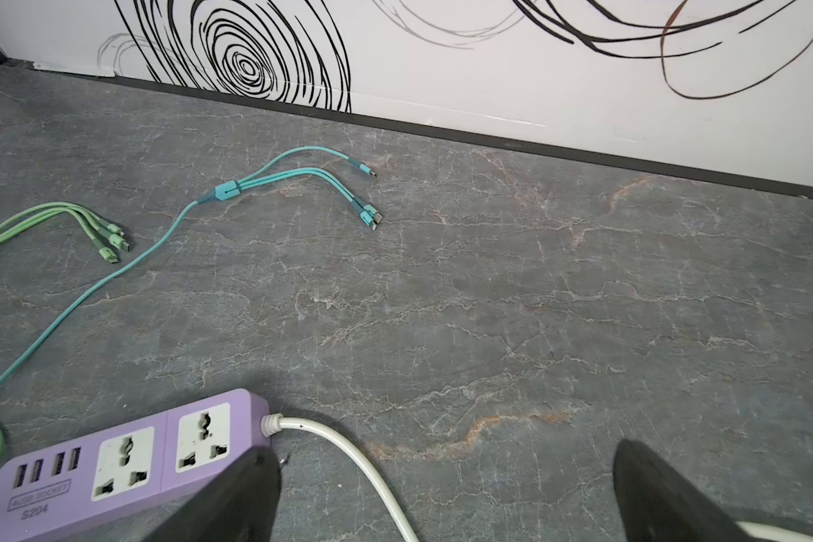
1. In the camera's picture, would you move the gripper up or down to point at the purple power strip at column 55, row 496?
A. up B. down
B.
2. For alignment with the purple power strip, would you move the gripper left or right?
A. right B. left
B.
